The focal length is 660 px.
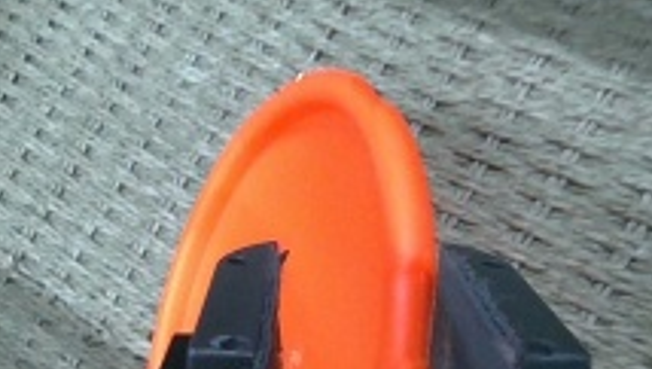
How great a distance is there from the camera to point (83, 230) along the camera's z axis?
261 millimetres

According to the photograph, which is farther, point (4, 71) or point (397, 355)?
point (4, 71)

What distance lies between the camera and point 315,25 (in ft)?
0.870

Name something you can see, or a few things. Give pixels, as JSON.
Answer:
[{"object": "plate", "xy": [333, 233]}]

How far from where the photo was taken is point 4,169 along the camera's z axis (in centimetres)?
28.4

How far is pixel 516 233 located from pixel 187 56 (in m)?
0.150

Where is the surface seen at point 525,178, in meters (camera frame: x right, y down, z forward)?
(0.065, -0.002, 0.222)

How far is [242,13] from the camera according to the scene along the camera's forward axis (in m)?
0.277

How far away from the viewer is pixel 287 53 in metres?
0.264

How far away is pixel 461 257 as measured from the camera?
0.097m

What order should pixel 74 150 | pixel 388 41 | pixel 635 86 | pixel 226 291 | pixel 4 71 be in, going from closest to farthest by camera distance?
1. pixel 226 291
2. pixel 635 86
3. pixel 388 41
4. pixel 74 150
5. pixel 4 71

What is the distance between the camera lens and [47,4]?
12.15 inches

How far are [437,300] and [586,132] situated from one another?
0.467ft

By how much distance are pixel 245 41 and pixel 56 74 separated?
9.0cm

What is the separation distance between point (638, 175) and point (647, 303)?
1.59 inches

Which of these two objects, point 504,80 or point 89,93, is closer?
point 504,80

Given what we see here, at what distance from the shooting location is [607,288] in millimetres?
203

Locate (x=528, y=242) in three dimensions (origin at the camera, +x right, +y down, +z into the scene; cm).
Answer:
(6.4, 1.9, 21.4)
